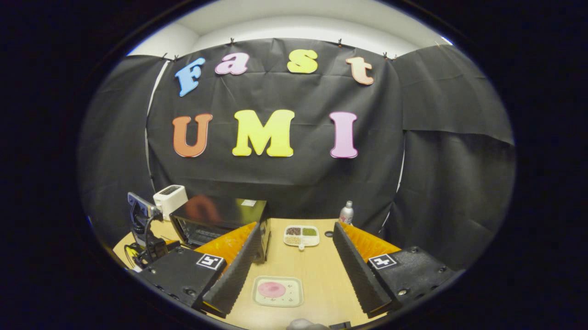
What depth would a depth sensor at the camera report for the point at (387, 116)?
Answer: 30.7 in.
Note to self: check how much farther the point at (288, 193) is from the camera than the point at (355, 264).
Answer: 30.3 in.
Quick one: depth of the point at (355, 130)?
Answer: 31.0 in.
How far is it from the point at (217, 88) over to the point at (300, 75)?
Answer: 20.8 in.
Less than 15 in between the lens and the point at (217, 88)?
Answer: No.
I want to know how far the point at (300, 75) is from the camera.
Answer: 29.1 in.
